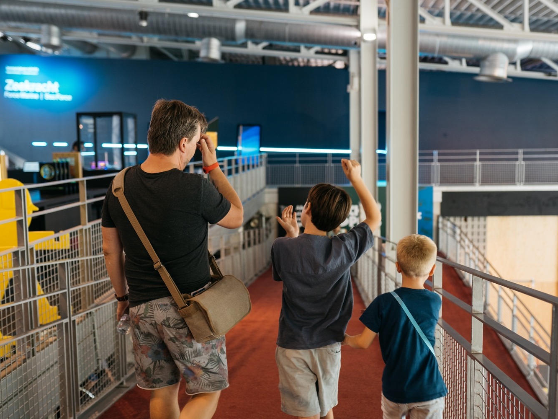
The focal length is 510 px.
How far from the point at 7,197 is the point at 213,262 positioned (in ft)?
11.1

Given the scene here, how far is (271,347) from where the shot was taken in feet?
15.8

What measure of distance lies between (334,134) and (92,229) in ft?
42.6

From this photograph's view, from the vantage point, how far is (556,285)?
14739mm

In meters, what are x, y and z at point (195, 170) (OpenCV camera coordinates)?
(-2.07, -0.96, 12.68)

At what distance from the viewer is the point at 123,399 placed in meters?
3.41

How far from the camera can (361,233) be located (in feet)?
6.36

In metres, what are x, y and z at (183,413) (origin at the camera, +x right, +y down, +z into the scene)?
(-0.34, 0.72, 1.80)

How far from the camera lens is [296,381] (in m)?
1.97

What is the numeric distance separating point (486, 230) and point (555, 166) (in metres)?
2.72

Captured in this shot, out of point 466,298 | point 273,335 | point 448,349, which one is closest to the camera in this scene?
point 448,349

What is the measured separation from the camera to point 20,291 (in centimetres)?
327

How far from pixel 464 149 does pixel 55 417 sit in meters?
16.1

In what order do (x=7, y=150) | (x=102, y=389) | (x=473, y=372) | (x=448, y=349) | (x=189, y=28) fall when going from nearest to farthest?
(x=473, y=372), (x=448, y=349), (x=102, y=389), (x=189, y=28), (x=7, y=150)

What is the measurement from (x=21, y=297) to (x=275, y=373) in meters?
1.93

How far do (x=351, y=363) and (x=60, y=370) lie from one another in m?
2.26

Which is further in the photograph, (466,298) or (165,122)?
(466,298)

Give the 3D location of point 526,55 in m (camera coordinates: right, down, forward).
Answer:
(5.80, -3.60, 11.69)

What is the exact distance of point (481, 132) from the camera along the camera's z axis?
1668 centimetres

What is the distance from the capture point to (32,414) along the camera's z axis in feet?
9.32

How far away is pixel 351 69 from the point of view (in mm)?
12689

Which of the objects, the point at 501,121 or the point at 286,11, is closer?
the point at 286,11

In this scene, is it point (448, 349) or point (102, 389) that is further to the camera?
point (102, 389)
